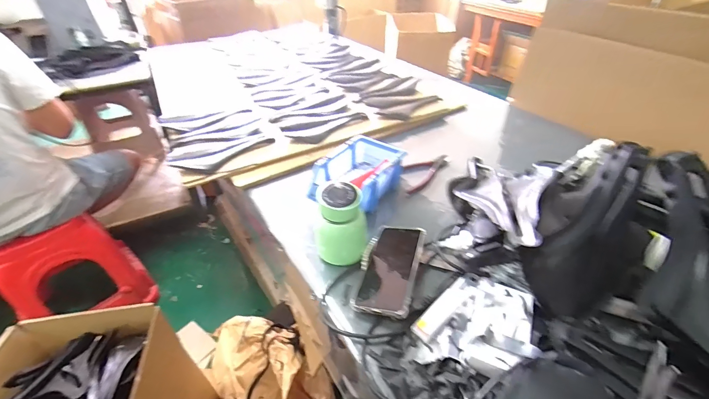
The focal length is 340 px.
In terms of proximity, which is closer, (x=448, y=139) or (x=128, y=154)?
(x=448, y=139)

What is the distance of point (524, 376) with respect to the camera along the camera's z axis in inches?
14.50

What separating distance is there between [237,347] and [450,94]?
103.5 cm

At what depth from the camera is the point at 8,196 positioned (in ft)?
3.252

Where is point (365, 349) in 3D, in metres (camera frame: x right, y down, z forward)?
(0.014, 0.192, 0.429)

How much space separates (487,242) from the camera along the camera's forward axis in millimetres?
499

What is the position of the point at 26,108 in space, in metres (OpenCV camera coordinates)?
(-1.006, -0.279, 1.028)

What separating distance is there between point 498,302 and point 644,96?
0.802 metres

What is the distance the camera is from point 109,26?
1.963 meters

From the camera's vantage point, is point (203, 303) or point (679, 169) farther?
point (203, 303)

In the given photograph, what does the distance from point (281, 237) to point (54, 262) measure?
106.4cm

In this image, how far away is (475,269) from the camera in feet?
1.614

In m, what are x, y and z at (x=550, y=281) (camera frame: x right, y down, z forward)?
(0.259, 0.108, 0.443)

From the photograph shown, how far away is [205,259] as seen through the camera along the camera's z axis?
1.732 m

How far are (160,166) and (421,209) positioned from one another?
1804 mm

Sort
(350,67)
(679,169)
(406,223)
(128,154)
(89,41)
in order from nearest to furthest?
1. (679,169)
2. (406,223)
3. (350,67)
4. (128,154)
5. (89,41)

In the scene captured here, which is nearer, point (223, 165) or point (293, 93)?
point (223, 165)

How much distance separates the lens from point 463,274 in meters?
0.491

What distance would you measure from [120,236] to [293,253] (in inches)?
52.94

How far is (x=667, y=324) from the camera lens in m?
0.378

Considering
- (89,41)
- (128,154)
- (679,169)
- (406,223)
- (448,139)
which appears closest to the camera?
(679,169)

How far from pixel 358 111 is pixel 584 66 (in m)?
0.656

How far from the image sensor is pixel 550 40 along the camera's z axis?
975mm
